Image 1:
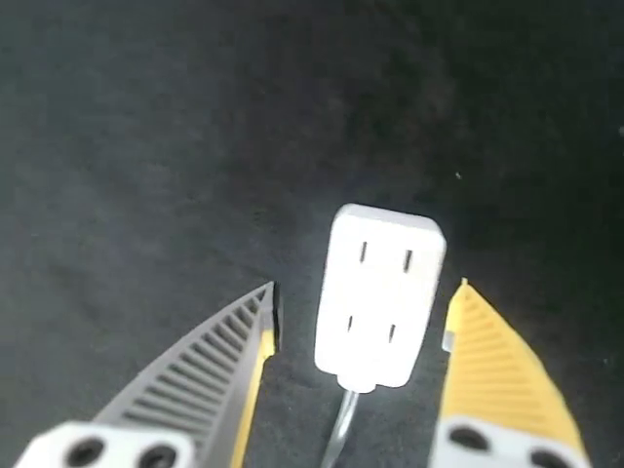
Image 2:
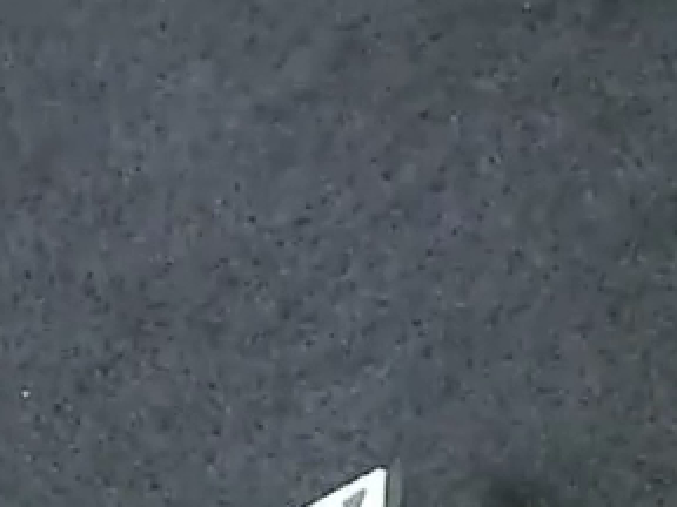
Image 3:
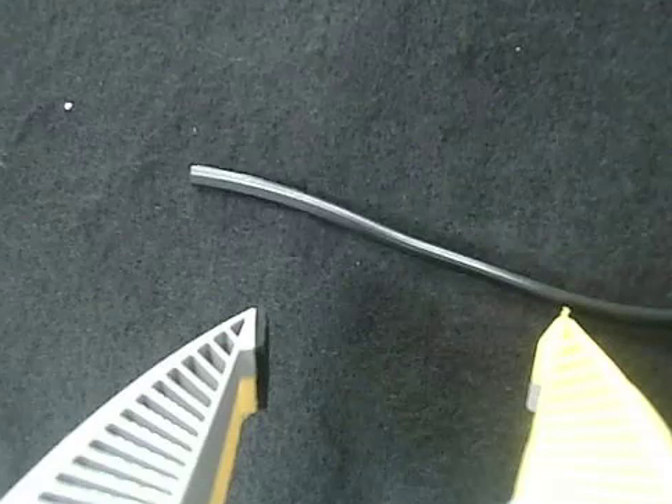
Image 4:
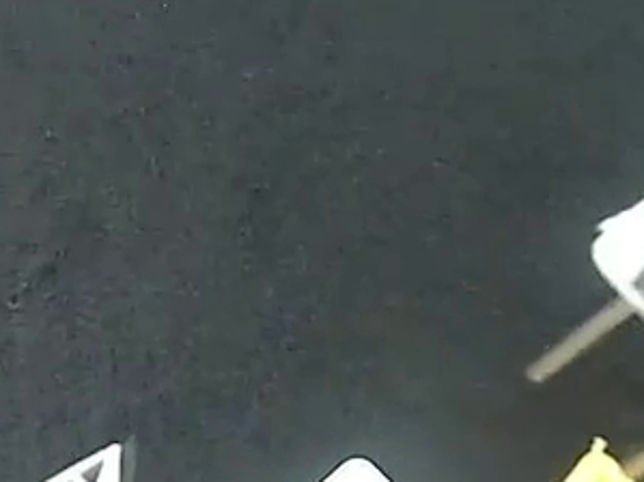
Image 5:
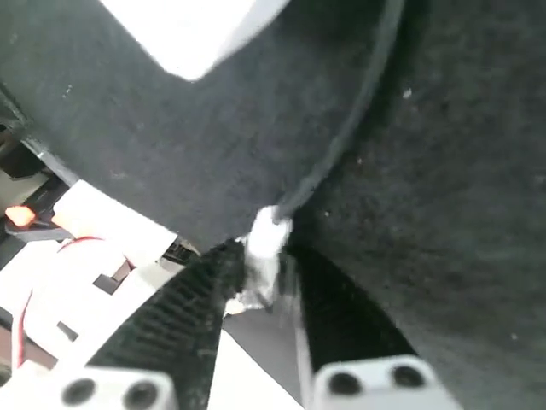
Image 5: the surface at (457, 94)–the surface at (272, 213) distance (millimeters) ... 66
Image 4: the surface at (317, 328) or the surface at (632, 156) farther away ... surface at (632, 156)
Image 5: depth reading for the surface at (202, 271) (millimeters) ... 114
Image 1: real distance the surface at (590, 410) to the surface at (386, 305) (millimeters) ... 81
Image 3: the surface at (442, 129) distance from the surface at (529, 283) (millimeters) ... 40
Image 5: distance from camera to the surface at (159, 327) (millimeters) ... 92
